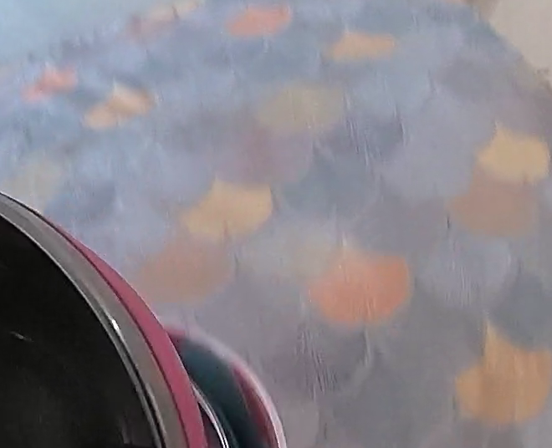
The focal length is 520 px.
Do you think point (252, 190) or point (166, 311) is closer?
point (166, 311)

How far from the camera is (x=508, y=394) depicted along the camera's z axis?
0.756ft

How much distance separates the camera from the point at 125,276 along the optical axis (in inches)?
11.56

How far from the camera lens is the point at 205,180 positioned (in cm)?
32.4

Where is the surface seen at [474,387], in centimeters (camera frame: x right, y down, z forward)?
(10.2, 7.3, 23.5)

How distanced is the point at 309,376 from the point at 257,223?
0.10 m

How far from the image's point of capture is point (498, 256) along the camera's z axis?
0.892ft

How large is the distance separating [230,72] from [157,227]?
14.6cm

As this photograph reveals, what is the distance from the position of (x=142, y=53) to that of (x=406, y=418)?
0.35 m

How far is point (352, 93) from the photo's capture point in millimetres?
352

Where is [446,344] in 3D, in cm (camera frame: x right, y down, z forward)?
(8.9, 5.5, 24.9)

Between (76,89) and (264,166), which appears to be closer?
(264,166)

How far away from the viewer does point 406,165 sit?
0.31 m

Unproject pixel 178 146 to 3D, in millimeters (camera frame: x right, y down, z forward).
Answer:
(-63, -53, 345)

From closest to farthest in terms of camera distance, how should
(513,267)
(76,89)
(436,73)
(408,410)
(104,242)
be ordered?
1. (408,410)
2. (513,267)
3. (104,242)
4. (436,73)
5. (76,89)

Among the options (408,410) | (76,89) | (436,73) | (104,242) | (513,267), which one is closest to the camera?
(408,410)

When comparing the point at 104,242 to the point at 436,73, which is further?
the point at 436,73

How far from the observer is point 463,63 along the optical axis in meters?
0.36

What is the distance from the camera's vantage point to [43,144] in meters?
0.38

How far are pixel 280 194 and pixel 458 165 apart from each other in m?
0.11

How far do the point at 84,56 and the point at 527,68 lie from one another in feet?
1.21

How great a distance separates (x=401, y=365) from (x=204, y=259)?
4.87 inches

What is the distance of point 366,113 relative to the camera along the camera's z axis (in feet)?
1.12
